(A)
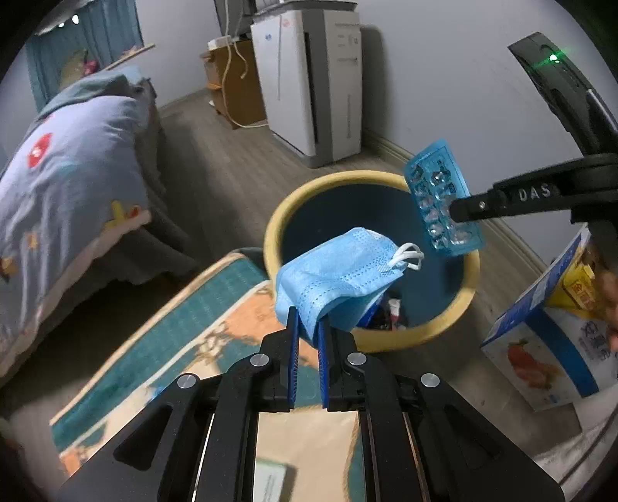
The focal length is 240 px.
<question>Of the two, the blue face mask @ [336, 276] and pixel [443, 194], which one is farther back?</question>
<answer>pixel [443, 194]</answer>
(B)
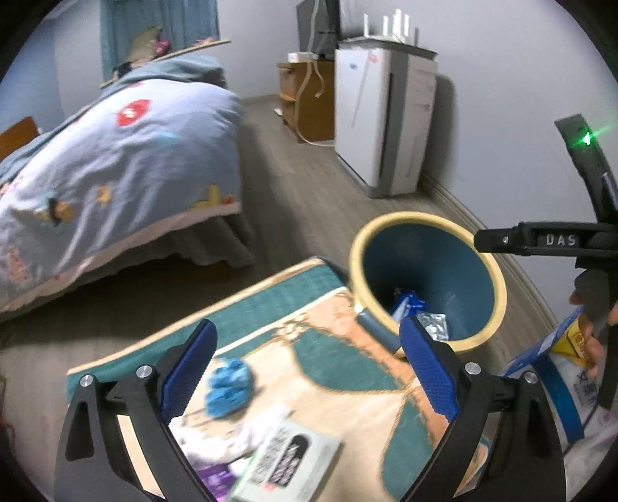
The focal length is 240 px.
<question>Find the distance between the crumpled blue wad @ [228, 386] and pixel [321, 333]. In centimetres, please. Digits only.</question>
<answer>13.2</answer>
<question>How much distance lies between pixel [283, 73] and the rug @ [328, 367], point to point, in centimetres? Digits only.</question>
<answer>157.4</answer>
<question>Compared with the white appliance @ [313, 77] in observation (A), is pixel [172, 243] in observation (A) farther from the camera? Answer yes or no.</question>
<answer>No.</answer>
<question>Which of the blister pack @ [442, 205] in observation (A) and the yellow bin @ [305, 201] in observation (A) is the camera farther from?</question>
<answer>yellow bin</answer>
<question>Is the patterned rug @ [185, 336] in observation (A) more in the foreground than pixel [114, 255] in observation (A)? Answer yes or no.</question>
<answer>Yes.</answer>
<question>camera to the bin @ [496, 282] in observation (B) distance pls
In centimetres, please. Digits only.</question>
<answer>29.2</answer>
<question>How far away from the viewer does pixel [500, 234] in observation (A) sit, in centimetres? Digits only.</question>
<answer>52.2</answer>
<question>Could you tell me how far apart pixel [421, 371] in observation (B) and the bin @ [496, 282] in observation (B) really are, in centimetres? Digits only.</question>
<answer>32.7</answer>
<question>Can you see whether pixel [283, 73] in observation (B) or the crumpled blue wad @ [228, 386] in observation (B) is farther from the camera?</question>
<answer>pixel [283, 73] in observation (B)</answer>
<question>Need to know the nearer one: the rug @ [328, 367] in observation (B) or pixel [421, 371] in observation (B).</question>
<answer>pixel [421, 371] in observation (B)</answer>
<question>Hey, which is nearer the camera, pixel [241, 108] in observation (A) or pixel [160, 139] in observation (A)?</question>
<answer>pixel [241, 108] in observation (A)</answer>
